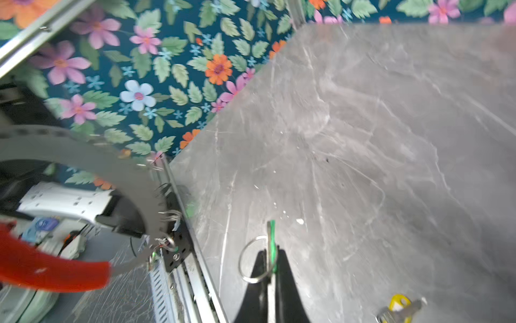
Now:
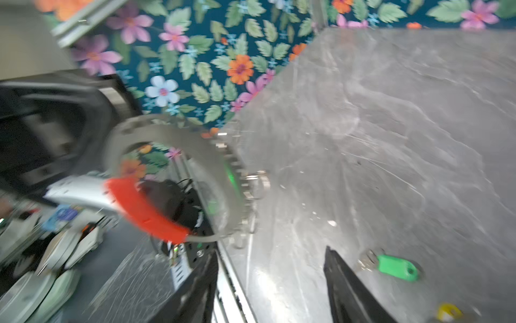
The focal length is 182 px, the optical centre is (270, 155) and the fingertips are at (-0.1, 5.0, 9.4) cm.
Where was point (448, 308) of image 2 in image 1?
[398, 298]
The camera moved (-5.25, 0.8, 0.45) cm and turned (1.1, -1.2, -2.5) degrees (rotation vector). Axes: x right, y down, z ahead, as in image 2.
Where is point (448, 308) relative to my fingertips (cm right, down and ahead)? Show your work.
Match in image 1: (398, 298)
Lens distortion: small
Corrected for the turn = (398, 298) rotated by (-1.1, 1.2, 2.5) degrees = (399, 312)
Disparity in x = 399 - 448 = -49 px
Pixels from centre = 399 - 270 = 129 px
Depth = (focal length * move right - pixels from centre * move ahead) / disparity = (182 * (-5.25) - 129 * 0.45) / (-49) = (-955.5 - 58.05) / (-49) = -1013.55 / (-49) = 20.7 cm
Right of the camera ~ 20.2 cm
Down from the camera ~ 16.4 cm
Offset = (right, down, depth) - fingertips = (20.2, 16.4, 20.7) - (-0.1, 5.0, 9.4) = (20.3, 11.4, 11.3) cm
Is that point where the fingertips would close? no
